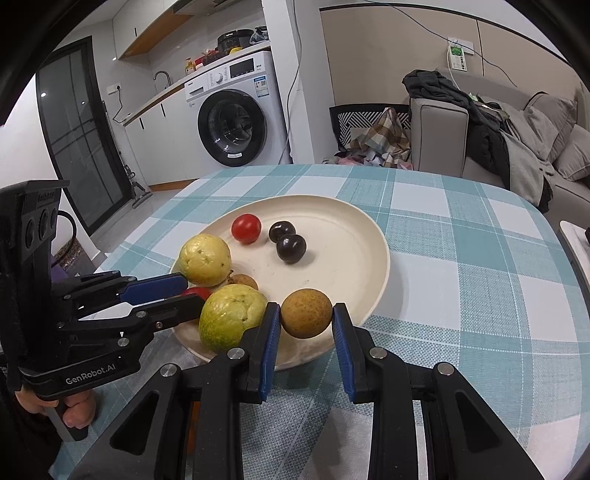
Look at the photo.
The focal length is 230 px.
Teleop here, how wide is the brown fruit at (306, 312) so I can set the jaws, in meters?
0.026 meters
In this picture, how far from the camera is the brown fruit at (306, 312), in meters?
0.110 meters
